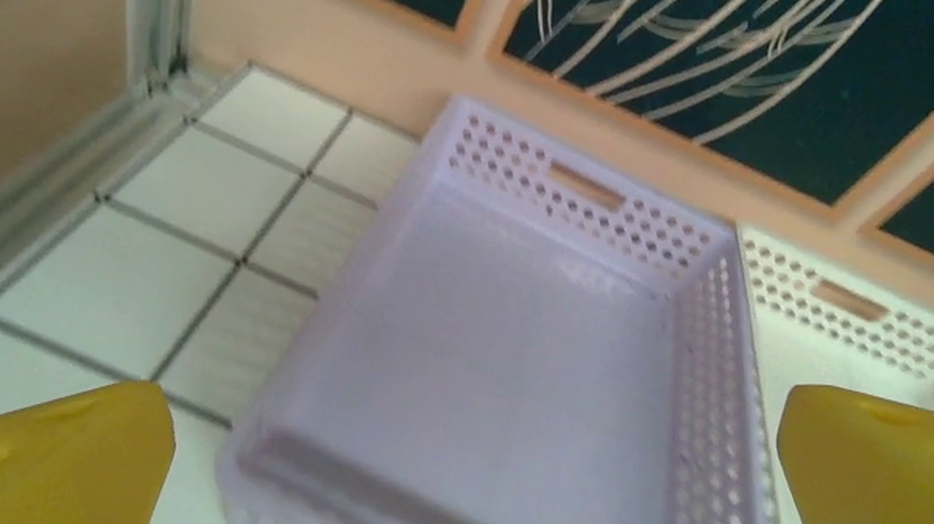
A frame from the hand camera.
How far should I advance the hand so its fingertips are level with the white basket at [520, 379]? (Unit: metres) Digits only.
0.246
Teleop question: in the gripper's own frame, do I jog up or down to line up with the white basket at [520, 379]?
down
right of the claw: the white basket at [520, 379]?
yes
